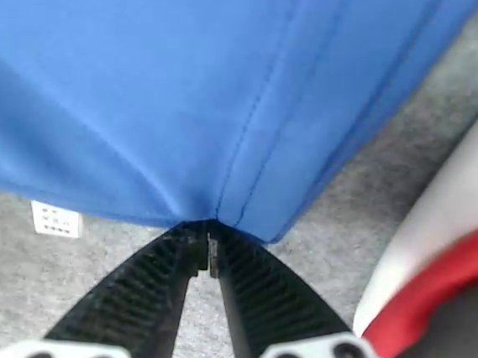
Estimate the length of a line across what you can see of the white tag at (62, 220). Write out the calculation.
True span ~ 1.9 cm
Endpoints: (33, 216), (83, 223)
Apparent span = sqrt((83 - 33)**2 + (223 - 216)**2) = 50 px
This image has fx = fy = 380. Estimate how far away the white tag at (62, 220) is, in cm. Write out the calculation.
Depth = focal length * true span / apparent span = 380 * 1.9 / 50 = 14.4 cm
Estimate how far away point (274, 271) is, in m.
0.103
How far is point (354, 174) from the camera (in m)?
0.111
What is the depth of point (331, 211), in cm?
12.1
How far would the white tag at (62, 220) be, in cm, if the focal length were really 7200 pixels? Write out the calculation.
Depth = focal length * true span / apparent span = 7200 * 1.9 / 50 = 273.6 cm
